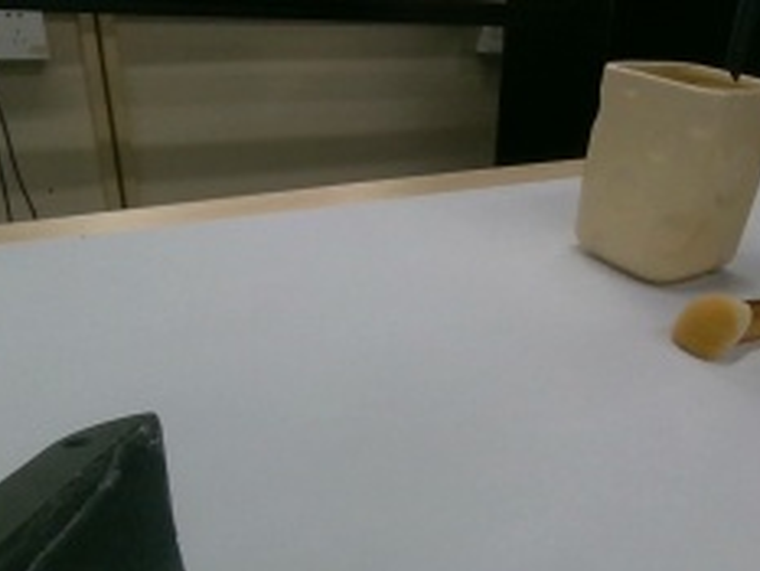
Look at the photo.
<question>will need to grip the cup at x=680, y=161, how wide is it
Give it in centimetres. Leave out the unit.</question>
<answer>9.8</answer>
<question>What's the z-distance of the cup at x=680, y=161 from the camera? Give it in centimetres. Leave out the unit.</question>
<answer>37.2</answer>
